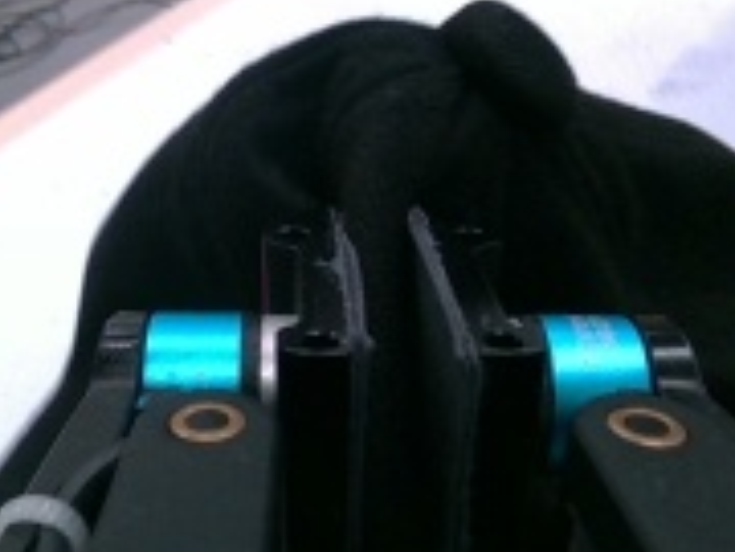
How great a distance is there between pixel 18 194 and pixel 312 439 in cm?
37.6

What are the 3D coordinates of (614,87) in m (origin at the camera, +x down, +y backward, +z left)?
(-0.090, -0.432, -0.117)

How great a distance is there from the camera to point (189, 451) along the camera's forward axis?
0.065m

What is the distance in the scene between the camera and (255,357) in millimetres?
84

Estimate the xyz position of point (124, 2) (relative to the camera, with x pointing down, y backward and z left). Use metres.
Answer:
(-0.757, -2.373, 0.674)

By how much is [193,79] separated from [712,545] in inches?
18.24

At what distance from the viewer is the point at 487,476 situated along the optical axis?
0.084 metres

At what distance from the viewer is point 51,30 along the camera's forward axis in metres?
2.282

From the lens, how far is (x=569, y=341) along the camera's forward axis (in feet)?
0.281

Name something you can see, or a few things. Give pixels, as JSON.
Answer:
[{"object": "hat", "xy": [504, 92]}]

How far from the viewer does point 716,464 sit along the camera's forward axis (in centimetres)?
6.7

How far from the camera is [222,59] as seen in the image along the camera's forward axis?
19.93 inches

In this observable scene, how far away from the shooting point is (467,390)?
81 millimetres

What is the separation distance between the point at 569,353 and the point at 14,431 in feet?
0.842
